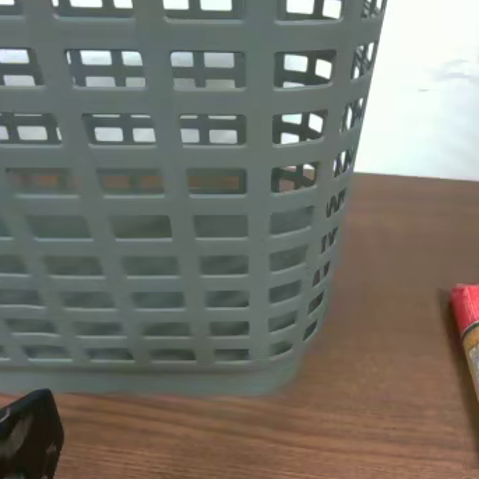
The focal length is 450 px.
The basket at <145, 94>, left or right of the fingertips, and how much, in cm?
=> 5.7 centimetres left.
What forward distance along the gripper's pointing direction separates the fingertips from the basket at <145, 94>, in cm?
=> 9.8 centimetres.
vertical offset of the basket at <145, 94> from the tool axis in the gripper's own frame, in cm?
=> 5.4 centimetres up.
